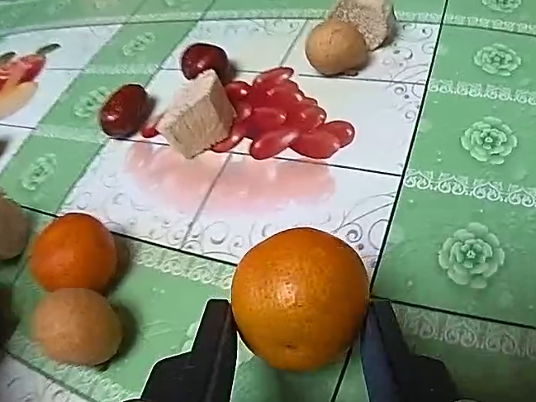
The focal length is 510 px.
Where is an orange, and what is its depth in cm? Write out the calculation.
Position in the image: (301, 284)
Edge pixels: (299, 227), (299, 370)
Apparent size = 370 − 227 = 143 px
Actual size ≈ 3.4 cm
Depth = focal length × actual size ÷ apparent size = 510 × 3.4 ÷ 143 = 12.1 cm
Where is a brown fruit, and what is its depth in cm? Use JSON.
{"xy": [76, 325], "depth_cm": 13.9}
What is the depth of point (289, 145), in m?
0.196
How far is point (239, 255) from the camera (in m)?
0.169
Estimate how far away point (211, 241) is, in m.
0.175
